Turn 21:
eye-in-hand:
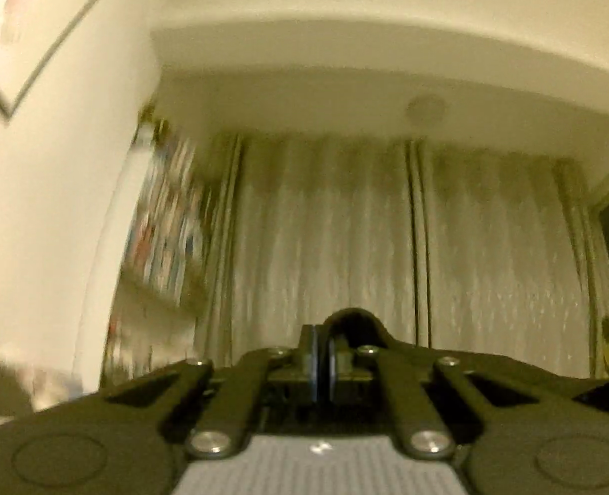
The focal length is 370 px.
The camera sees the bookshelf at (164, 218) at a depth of 1.73 m.
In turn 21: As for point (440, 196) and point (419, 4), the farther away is point (440, 196).
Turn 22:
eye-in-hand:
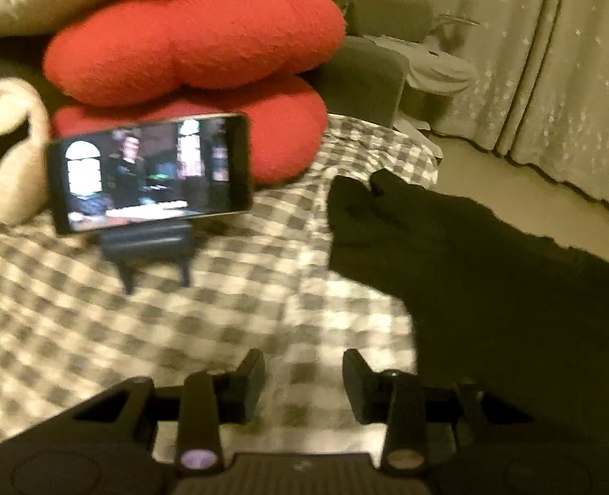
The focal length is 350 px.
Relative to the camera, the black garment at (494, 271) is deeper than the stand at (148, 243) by 0.07 m.
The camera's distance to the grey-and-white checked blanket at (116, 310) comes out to 0.26 m.
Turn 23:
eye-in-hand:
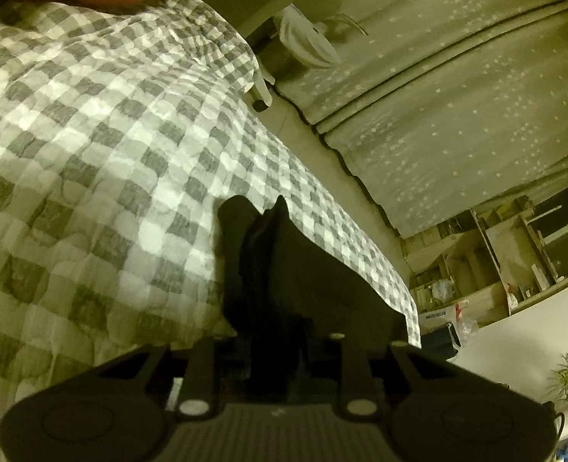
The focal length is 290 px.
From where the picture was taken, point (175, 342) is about 0.12 m away.
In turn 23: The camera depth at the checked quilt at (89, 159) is 0.12 m.
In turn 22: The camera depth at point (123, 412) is 0.07 m.
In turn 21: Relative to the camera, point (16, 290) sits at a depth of 0.91 m.
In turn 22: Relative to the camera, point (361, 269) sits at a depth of 0.29 m.
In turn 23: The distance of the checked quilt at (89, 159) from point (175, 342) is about 0.10 m.
